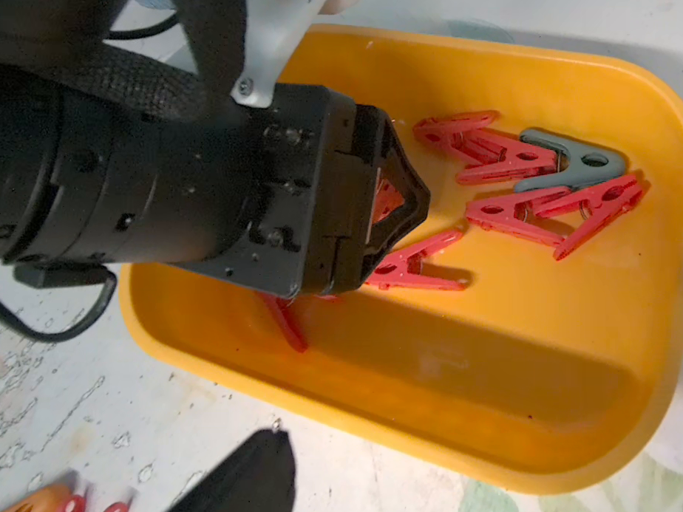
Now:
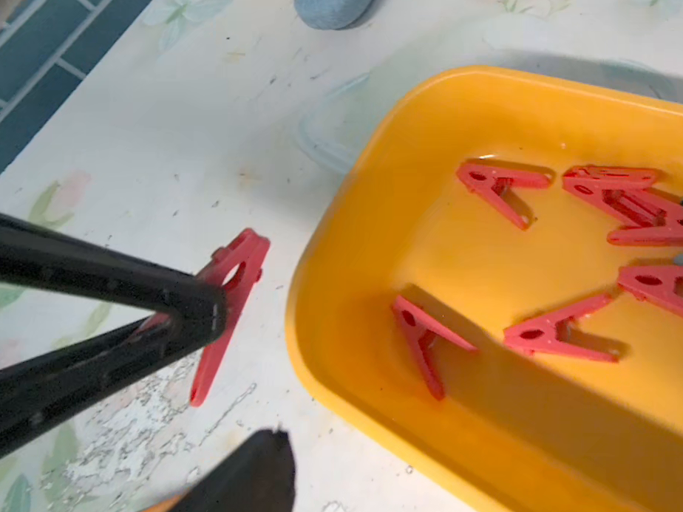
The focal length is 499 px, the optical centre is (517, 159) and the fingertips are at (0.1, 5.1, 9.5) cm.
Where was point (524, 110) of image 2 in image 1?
[368, 65]
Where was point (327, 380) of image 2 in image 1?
[194, 351]
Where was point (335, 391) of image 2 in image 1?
[204, 358]
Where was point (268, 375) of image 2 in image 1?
[118, 365]
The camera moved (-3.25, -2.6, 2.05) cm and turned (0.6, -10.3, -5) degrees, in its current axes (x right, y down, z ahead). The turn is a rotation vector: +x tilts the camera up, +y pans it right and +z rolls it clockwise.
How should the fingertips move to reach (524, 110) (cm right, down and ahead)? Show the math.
Same point in image 1: (368, 65)
Lens distortion: small
Without the rotation = (368, 65) rotated by (-0.6, 10.3, 5) degrees = (470, 65)
Shift in x = 470 − 524 = -54 px
Pixels from centre = 470 − 517 = -47 px
Depth = (focal length × move right − pixels from centre × move ahead) ÷ shift = (499 × (-3.25) − (-47) × 2.05) ÷ (-54) = (-1621.75 − (-96.35)) ÷ (-54) = -1525.4 ÷ (-54) = 28.2 cm
Right of the camera ≈ 0.4 cm
Down from the camera ≈ -2.6 cm
Offset = (right, down, depth) − fingertips = (0.4, -2.6, 28.2) − (0.1, 5.1, 9.5) = (0.3, -7.7, 18.7) cm
Between the fingers? no
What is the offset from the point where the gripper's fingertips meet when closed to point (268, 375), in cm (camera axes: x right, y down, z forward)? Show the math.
Same point in image 1: (118, 365)
Lens distortion: small
Without the rotation = (118, 365) rotated by (-0.6, 10.3, 5) degrees = (233, 319)
Shift in y = 319 − 375 = -56 px
Pixels from centre = 319 − 159 = 160 px
Depth = (focal length × move down − pixels from centre × move ahead) ÷ shift = (499 × (-2.6) − 160 × 2.05) ÷ (-56) = (-1297.4 − 328) ÷ (-56) = -1625.4 ÷ (-56) = 29.0 cm
Right of the camera ≈ -14.5 cm
Down from the camera ≈ 11.8 cm
Offset = (right, down, depth) − fingertips = (-14.5, 11.8, 29.0) − (0.1, 5.1, 9.5) = (-14.6, 6.7, 19.5) cm
Between the fingers? no
